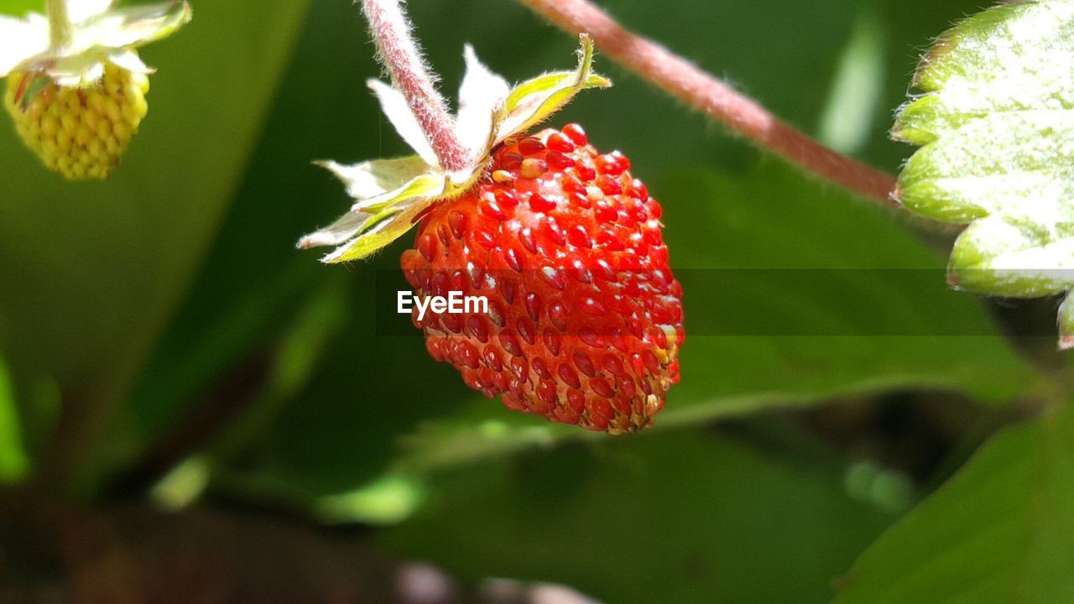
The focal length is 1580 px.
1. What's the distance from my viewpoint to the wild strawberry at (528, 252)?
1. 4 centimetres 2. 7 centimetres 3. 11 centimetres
2.
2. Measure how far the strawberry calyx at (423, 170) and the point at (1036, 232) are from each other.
3 centimetres
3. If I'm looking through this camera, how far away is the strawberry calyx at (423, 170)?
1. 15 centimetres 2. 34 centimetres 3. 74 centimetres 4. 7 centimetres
4.
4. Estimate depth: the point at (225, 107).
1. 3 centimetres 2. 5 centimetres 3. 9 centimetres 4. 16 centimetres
3.
